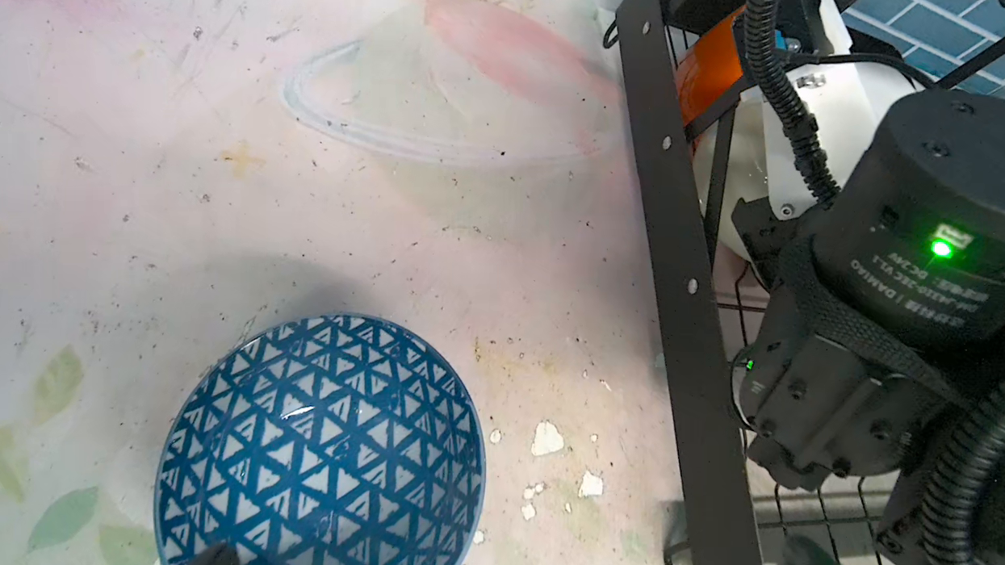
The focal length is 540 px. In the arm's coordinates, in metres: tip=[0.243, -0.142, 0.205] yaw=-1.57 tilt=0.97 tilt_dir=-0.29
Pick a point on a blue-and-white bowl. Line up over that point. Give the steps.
Blue-and-white bowl: pixel (322, 475)
Where the gripper would land: (354, 528)
Gap right in the picture ≈ -0.016 m
Gap up in the picture ≈ 0.020 m
Picture right, in the arm's axes = (cos(yaw), sin(yaw)) = (cos(-1.57), sin(-1.57)) = (0.001, -1.000)
Picture up, in the arm's axes = (-sin(yaw), cos(yaw)) = (1.000, 0.001)
Move = gap right * picture right + gap up * picture up = -0.016 * (0.001, -1.000) + 0.020 * (1.000, 0.001) = (0.020, 0.016) m
Target = tip + move = (0.243, -0.142) + (0.020, 0.016) = (0.263, -0.126) m
Distance to move = sqrt(0.020^2 + 0.016^2) = 0.026 m
Lined up before the move (within 0.02 m)? 0.026 >= 0.02, so no
